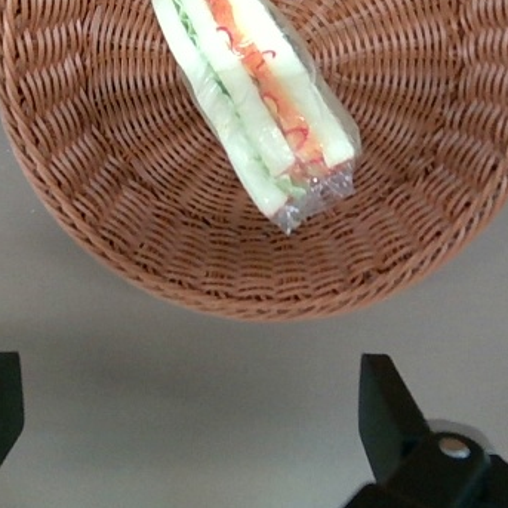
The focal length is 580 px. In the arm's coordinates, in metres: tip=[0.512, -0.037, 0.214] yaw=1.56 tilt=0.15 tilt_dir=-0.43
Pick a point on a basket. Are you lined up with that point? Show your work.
Basket: pixel (116, 230)
Going straight down, the gripper lands at: (235, 166)
Offset right in the image: about -0.070 m
Offset up in the image: about -0.032 m
Image right, in the arm's axes = (cos(yaw), sin(yaw)) = (cos(1.56), sin(1.56)) = (0.011, 1.000)
Image up, in the arm's axes = (-sin(yaw), cos(yaw)) = (-1.000, 0.011)
Move = offset right * image right + offset up * image up = -0.070 * (0.011, 1.000) + (-0.032) * (-1.000, 0.011) = (0.031, -0.070) m
Goal = tip + move = (0.512, -0.037) + (0.031, -0.070) = (0.543, -0.107) m
Length of the move = sqrt(0.031^2 + (-0.070)^2) = 0.077 m
Lined up (within 0.02 m)? 0.077 >= 0.02, so no
